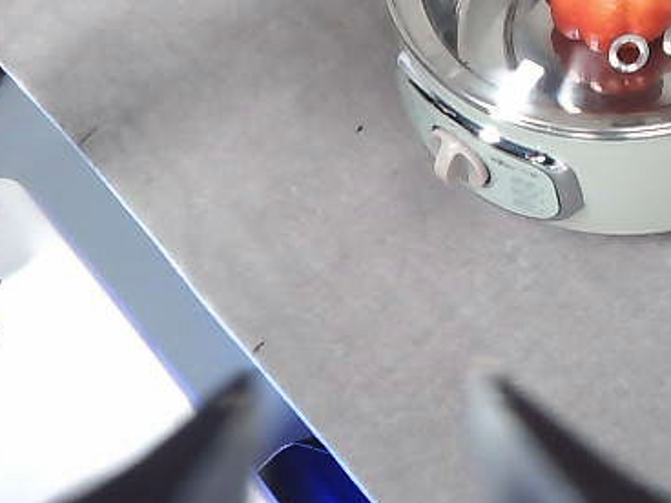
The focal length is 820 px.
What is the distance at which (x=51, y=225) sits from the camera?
597 mm

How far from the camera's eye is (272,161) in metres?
0.563

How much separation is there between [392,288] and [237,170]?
145 mm

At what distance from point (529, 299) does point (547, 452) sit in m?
0.386

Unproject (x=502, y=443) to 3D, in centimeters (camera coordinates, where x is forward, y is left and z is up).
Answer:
(10.6, -2.2, -2.5)

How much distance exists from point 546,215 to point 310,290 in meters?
0.164

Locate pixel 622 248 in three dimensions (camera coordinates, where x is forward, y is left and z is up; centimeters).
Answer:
(46.9, -16.6, 0.2)

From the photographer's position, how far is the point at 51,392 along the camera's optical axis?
0.548 meters

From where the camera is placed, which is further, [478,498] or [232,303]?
[232,303]

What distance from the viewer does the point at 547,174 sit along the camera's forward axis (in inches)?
15.21

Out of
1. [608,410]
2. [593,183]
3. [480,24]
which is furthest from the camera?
[480,24]

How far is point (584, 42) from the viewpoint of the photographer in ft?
1.459

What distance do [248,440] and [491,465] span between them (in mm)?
33

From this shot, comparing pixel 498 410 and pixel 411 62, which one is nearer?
pixel 498 410

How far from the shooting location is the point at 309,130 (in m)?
0.562

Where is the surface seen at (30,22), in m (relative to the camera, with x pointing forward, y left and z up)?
(0.679, 0.248, 0.187)

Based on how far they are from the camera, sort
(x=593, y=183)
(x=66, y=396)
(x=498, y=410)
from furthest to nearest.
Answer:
(x=66, y=396), (x=593, y=183), (x=498, y=410)

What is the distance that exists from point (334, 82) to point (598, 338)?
0.249 m

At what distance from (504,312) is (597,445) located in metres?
0.089

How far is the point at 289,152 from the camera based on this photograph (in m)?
0.561

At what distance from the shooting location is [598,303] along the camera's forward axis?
0.463 metres

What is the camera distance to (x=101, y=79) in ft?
2.083

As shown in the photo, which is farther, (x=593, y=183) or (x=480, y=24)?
(x=480, y=24)
